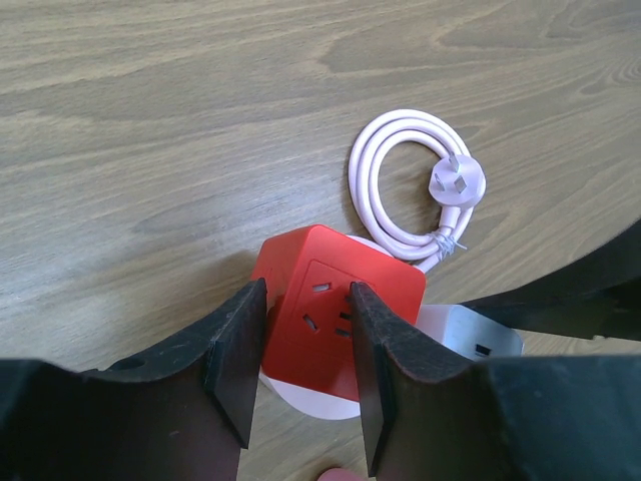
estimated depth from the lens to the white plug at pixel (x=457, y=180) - 260 mm
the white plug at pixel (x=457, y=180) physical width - 34 mm
